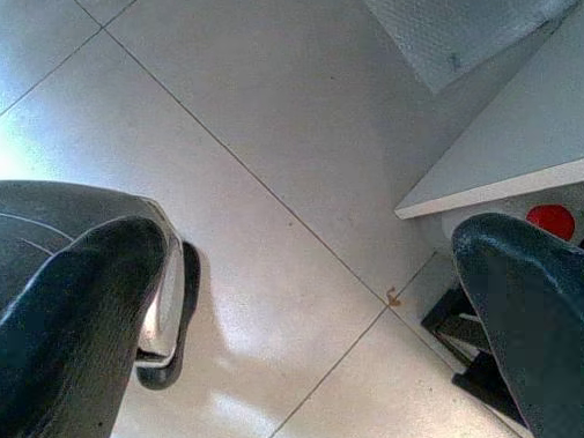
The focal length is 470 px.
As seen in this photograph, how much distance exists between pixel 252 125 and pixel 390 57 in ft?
0.756

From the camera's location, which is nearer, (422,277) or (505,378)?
(505,378)

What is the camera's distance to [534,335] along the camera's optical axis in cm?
7.7

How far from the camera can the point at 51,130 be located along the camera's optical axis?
62.0 cm

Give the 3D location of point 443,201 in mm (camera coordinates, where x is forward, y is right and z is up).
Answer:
(552, 177, 21)

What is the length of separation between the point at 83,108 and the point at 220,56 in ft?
0.660

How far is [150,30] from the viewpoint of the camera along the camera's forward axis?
0.642 meters

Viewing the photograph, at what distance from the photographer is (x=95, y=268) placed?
7.4 centimetres

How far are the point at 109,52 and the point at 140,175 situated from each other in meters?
0.177

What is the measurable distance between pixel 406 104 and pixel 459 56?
0.115m

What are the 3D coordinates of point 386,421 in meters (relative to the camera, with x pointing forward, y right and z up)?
(0.668, 0.131, -0.281)

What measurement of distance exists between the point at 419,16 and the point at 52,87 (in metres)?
0.538

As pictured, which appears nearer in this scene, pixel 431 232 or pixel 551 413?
pixel 551 413

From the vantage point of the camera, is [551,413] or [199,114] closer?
[551,413]

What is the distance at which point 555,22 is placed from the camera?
2.354ft

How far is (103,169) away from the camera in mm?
628

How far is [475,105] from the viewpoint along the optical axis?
0.699 meters

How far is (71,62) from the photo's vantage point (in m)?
0.626

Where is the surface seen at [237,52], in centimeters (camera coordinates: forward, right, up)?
(65.7, -7.8, 23.9)

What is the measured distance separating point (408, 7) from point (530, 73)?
19.9cm

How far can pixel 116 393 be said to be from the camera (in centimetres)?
8.0
